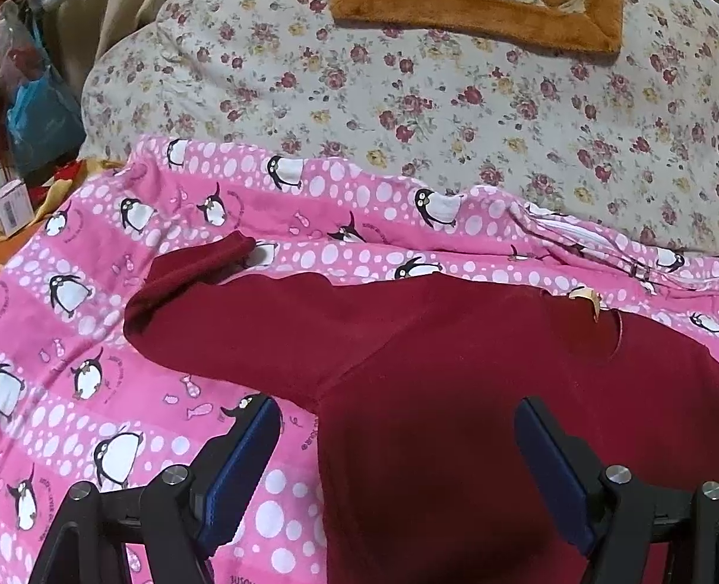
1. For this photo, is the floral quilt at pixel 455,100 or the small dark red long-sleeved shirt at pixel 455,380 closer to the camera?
The small dark red long-sleeved shirt.
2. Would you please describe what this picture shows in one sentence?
A dark red long-sleeved top lies spread out on pink fabric printed with penguins, with a floral fabric behind it and two black gripper fingers in the foreground.
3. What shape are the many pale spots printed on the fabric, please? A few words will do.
Round or slightly oval
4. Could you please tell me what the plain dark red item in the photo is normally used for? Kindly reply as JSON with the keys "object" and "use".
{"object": "long-sleeved top", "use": "worn on the upper body to cover it and keep it warm"}
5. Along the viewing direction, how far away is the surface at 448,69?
About 38.7 cm.
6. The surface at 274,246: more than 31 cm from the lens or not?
Yes.
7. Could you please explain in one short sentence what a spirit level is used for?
A spirit level is used to check whether a surface is perfectly horizontal or vertical.
